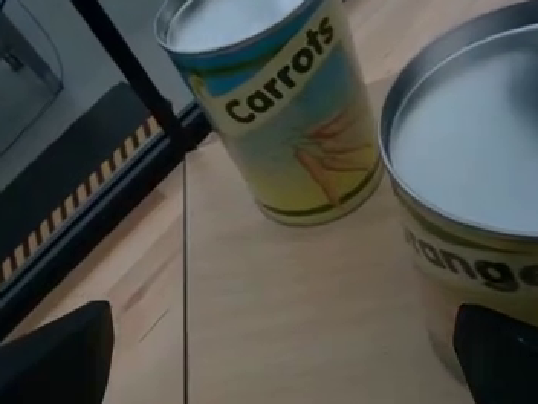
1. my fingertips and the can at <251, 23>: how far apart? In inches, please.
5 in.
